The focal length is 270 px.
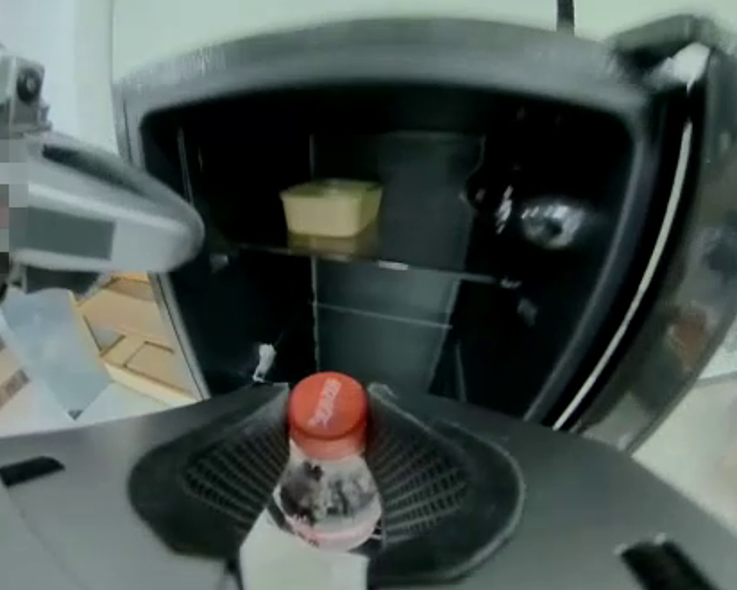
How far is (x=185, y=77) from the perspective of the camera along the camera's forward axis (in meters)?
0.12

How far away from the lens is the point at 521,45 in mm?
94

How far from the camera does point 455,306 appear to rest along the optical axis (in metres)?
0.53

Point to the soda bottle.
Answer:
[330, 485]

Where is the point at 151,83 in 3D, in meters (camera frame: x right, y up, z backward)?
(-0.158, 0.152, -0.122)

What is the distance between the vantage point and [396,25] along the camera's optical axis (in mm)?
97

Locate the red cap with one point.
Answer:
[330, 404]

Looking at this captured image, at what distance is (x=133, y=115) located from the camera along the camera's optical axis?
0.14 metres

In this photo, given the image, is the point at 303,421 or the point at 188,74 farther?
the point at 188,74

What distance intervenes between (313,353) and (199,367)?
0.37m

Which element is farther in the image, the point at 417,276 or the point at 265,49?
the point at 417,276

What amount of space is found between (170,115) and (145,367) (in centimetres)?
140.9

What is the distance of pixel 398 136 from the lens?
0.38 meters

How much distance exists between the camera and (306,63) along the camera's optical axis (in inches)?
4.46

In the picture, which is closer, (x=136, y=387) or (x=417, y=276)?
(x=417, y=276)

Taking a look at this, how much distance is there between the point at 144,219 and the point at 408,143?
393 millimetres

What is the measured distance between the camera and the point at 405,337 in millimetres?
599

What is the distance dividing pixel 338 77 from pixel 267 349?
16.07 inches

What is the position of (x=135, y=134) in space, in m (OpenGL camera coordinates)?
(-0.189, 0.126, -0.147)
